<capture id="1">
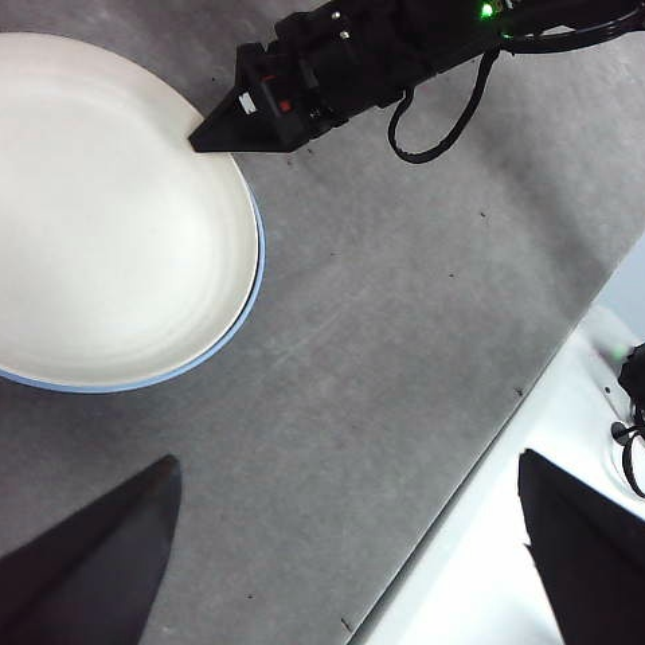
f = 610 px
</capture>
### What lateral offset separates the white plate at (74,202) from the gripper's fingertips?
Left by 6.0 inches.

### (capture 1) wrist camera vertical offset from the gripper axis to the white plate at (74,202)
Up by 0.6 inches.

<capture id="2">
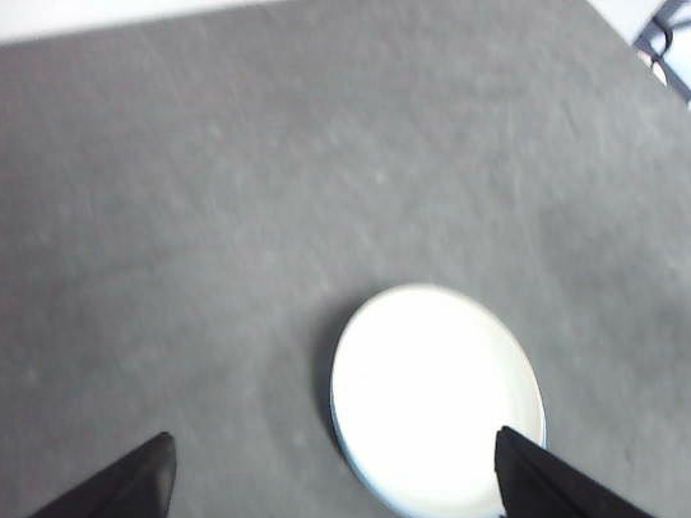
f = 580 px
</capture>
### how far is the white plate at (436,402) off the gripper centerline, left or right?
Right by 3.5 inches.

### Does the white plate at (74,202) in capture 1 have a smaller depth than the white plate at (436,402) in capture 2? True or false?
True.

